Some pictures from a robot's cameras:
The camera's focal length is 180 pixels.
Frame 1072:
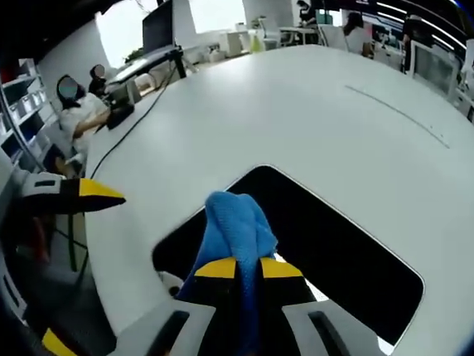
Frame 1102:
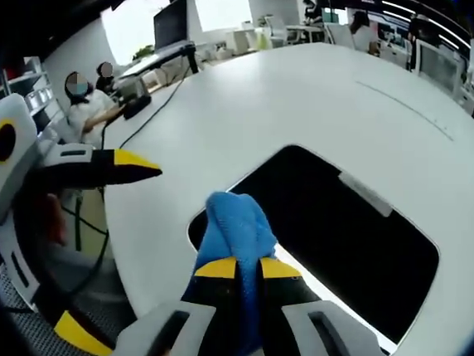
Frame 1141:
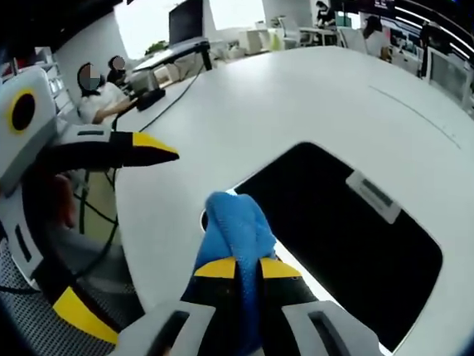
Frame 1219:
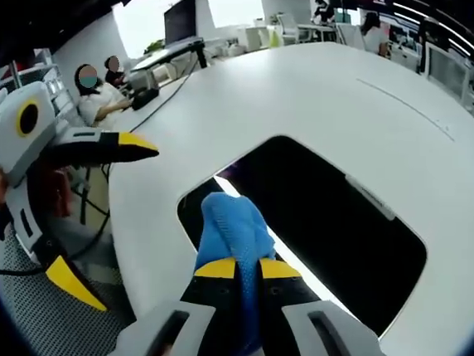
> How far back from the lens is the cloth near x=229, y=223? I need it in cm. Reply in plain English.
Looks like 11 centimetres.
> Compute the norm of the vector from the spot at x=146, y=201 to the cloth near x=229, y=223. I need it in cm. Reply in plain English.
Looks like 14 centimetres.
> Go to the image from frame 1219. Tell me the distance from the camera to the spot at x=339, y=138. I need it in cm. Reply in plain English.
Around 20 centimetres.
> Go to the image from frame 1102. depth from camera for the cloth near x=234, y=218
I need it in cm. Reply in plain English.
The depth is 12 centimetres.
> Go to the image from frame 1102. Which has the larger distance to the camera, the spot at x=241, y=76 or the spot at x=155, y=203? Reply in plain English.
It would be the spot at x=241, y=76.
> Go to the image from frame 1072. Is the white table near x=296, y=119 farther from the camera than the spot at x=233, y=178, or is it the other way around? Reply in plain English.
That's the white table near x=296, y=119.
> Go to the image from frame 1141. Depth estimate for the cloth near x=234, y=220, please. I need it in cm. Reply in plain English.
Looks like 12 centimetres.
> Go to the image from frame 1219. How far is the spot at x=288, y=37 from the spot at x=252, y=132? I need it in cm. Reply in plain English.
About 362 centimetres.
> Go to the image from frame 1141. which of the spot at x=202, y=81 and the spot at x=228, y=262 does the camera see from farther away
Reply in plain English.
The spot at x=202, y=81 is further.
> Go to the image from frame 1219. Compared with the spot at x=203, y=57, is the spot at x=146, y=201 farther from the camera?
no
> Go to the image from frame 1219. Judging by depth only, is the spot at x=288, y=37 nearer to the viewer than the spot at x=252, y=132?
no
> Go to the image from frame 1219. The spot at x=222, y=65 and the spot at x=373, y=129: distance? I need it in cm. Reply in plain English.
Straight line: 52 centimetres.
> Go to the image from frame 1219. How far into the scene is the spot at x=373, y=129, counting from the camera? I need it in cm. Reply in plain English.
Maybe 20 centimetres.
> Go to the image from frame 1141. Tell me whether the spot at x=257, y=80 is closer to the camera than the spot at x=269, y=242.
no
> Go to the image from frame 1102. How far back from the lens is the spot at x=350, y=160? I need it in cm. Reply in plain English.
It's roughly 18 centimetres from the lens.
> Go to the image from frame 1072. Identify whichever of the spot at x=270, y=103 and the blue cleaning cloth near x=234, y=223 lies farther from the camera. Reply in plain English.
The more distant is the spot at x=270, y=103.
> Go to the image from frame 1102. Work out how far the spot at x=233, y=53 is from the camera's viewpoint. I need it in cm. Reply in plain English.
Its depth is about 364 centimetres.
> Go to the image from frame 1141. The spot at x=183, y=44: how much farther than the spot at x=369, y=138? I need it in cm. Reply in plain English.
The spot at x=183, y=44 is farther by 40 centimetres.
